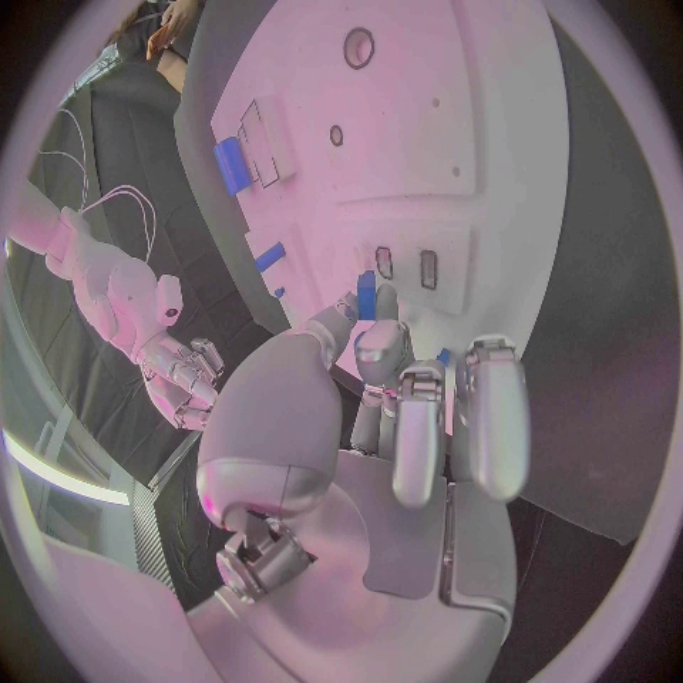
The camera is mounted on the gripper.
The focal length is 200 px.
<question>Depth-wise, which is further back, the point at (266, 212) or the point at (224, 302)?</question>
<answer>point at (224, 302)</answer>
<question>Does the camera see the point at (265, 221) from a shorter distance than the point at (226, 339)? (yes/no)</question>
<answer>yes</answer>
<question>Find which of the point at (427, 289) and the point at (320, 238) lies farther from the camera.</question>
<answer>point at (320, 238)</answer>
